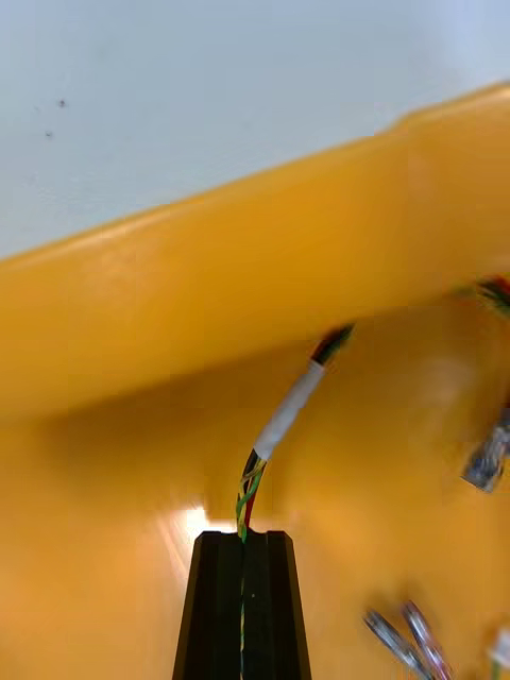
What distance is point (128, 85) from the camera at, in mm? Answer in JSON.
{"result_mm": 96}

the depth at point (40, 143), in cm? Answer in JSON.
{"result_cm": 9.8}

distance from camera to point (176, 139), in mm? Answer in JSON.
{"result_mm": 98}

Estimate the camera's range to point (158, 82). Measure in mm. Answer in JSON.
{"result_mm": 96}

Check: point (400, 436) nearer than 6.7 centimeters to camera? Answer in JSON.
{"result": false}

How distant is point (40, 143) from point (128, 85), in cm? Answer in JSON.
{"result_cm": 2.5}

